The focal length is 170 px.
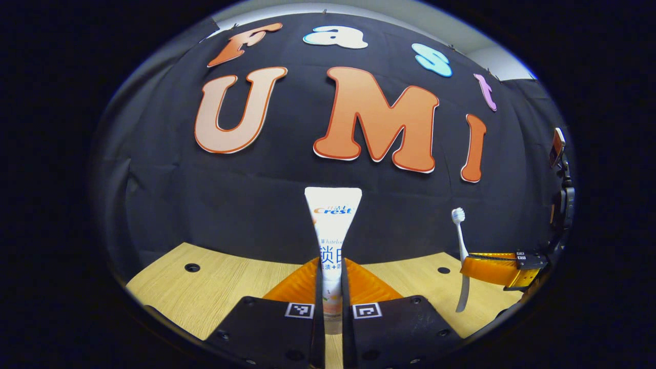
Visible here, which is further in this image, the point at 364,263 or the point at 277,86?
the point at 364,263

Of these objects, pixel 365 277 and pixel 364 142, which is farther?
pixel 364 142

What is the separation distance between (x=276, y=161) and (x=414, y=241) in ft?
1.827

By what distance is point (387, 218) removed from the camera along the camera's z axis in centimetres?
46.7

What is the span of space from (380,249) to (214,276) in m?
0.556

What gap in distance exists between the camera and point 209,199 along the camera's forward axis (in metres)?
0.418

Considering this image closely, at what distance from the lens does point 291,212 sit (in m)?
0.444

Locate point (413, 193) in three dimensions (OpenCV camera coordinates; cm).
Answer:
(26.5, 2.7, 45.1)

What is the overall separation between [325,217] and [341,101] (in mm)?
386

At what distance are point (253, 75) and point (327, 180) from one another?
44.9 cm

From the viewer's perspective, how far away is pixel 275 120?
38.7 centimetres

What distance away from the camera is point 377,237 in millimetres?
482

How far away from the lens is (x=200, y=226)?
43.2 cm

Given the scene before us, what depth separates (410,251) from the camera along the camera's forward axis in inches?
20.32

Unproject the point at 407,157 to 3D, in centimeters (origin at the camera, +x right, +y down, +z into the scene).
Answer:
(22.6, -9.3, 41.3)

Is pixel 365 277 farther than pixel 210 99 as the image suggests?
No

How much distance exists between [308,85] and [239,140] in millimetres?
263

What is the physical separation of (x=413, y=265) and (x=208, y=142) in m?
0.862

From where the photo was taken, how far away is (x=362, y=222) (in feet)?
1.520

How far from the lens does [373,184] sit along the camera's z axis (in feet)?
1.437

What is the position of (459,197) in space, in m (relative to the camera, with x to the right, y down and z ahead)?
(0.506, 0.050, 0.468)
